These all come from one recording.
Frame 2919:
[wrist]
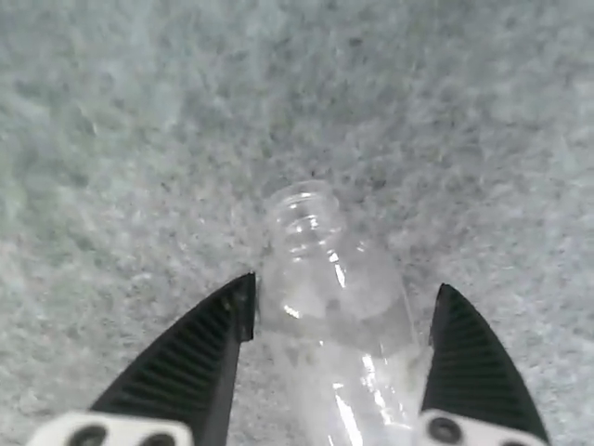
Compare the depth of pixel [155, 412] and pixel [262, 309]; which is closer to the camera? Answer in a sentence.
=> From the camera's viewpoint, the closer of pixel [155, 412] and pixel [262, 309] is pixel [155, 412].
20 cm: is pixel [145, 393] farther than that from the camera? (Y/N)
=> N
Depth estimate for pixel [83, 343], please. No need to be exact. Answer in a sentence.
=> Pixel [83, 343] appears at a camera distance of 15 cm.
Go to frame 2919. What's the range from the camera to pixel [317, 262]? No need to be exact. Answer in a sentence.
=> The distance between the lens and pixel [317, 262] is 13 cm.
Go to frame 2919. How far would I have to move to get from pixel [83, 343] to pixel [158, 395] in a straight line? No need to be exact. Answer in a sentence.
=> Taking depth into account, pixel [83, 343] and pixel [158, 395] are 9 cm apart.
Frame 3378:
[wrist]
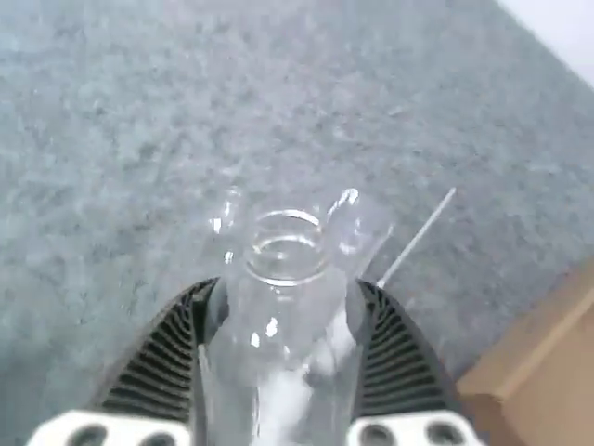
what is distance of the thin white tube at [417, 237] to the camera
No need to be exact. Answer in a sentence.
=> The thin white tube at [417, 237] sits 27 cm from the camera.
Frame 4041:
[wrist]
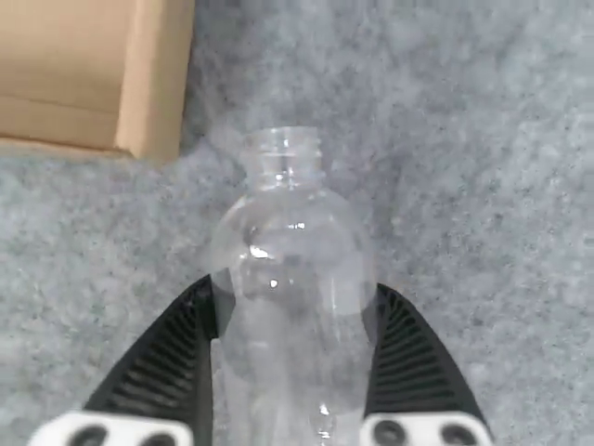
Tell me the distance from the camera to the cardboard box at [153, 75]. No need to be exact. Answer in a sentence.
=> Relative to the camera, the cardboard box at [153, 75] sits at a depth of 8 cm.
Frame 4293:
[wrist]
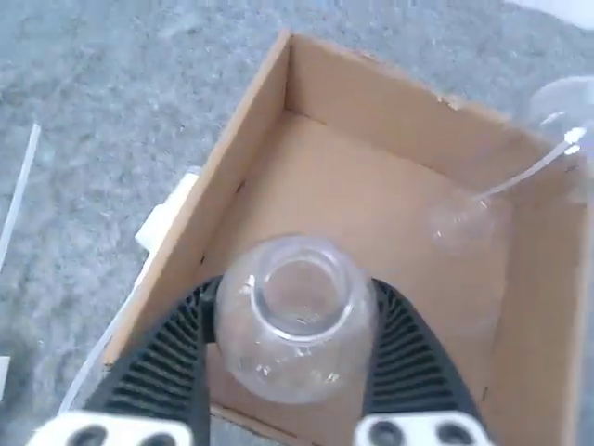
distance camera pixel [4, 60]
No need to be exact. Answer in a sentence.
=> From the lens, pixel [4, 60] is about 22 cm away.
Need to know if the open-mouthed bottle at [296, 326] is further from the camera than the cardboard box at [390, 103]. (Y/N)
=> N
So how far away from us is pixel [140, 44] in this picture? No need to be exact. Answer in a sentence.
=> Pixel [140, 44] appears at a camera distance of 24 cm.
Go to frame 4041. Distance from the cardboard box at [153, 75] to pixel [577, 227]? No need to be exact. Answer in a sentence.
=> Between pixel [577, 227] and the cardboard box at [153, 75], the distance is 16 cm.
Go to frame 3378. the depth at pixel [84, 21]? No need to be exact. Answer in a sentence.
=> The range from the camera to pixel [84, 21] is 29 cm.
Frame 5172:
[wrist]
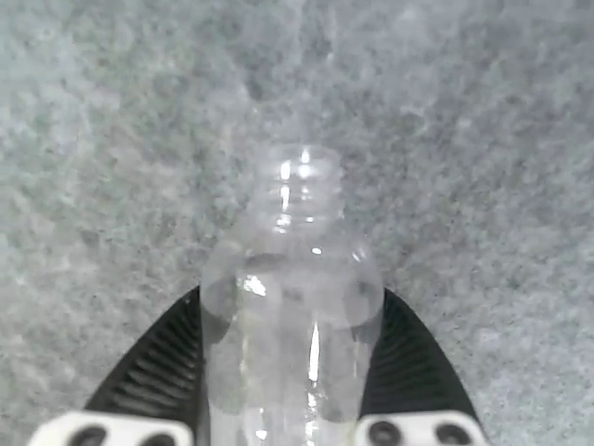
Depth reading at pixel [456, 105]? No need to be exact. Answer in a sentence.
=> From the viewpoint of this photo, pixel [456, 105] is 10 cm away.
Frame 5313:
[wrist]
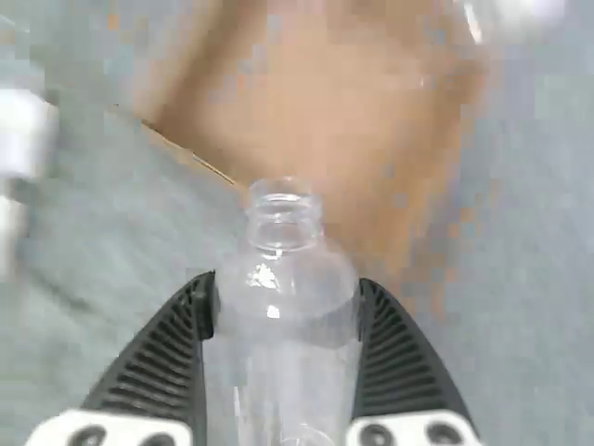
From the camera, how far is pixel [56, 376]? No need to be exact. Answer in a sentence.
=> The camera sees pixel [56, 376] at a depth of 23 cm.
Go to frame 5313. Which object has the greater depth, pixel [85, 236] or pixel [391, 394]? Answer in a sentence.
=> As for pixel [85, 236] and pixel [391, 394], the farther away is pixel [85, 236].
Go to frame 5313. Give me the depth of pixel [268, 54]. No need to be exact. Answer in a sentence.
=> Pixel [268, 54] appears at a camera distance of 27 cm.
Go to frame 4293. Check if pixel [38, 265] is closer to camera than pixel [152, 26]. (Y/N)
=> Y
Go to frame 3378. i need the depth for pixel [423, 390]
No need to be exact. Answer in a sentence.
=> Pixel [423, 390] is at a depth of 9 cm.
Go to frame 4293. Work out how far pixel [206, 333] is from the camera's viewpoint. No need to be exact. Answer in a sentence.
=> The distance between the lens and pixel [206, 333] is 11 cm.
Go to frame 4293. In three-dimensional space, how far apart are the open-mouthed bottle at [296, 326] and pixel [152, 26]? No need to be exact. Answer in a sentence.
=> The Euclidean distance from the open-mouthed bottle at [296, 326] to pixel [152, 26] measures 22 cm.
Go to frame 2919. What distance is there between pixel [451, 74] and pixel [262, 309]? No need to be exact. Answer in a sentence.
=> distance from pixel [451, 74] to pixel [262, 309] is roughly 9 cm
